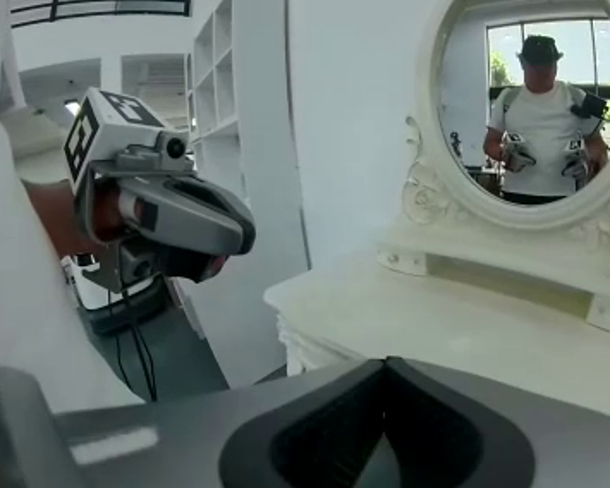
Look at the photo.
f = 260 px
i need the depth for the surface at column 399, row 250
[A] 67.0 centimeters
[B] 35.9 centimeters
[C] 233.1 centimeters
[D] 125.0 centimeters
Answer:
A
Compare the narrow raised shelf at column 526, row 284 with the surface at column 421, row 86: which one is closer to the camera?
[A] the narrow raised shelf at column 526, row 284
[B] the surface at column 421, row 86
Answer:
A
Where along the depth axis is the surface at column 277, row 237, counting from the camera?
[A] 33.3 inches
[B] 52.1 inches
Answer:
B
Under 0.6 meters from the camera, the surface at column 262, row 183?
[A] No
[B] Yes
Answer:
A
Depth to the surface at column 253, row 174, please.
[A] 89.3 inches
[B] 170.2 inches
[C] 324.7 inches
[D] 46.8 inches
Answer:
D
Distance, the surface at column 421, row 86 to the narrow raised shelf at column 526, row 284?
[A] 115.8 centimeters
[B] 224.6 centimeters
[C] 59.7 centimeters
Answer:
C
